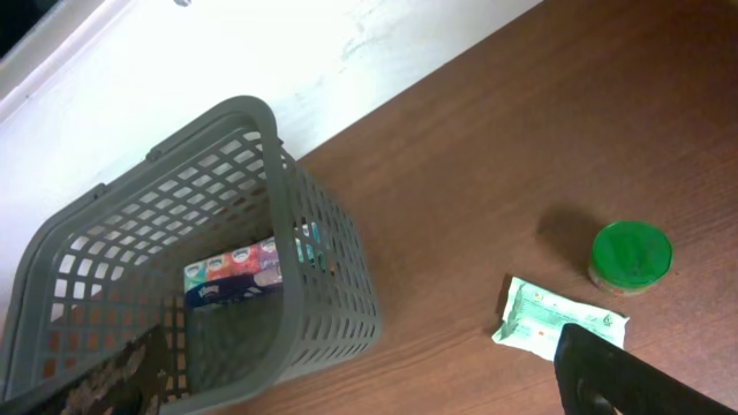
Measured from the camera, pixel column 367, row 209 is 61.7 cm away.
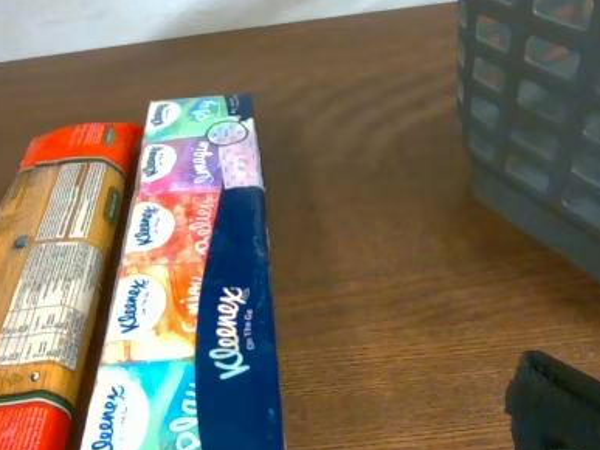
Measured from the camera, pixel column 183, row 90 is 47.8 cm away.
